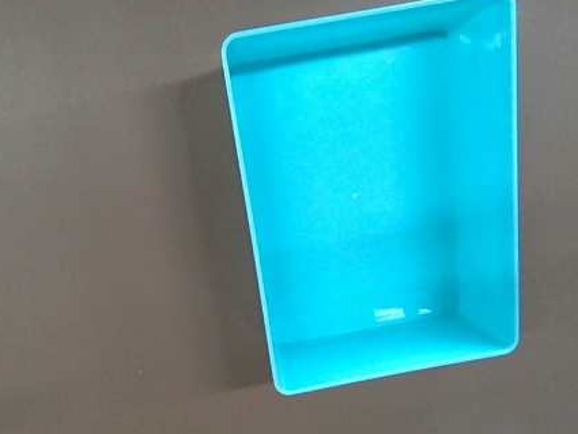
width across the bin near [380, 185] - 257 mm
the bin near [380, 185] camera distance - 552 mm
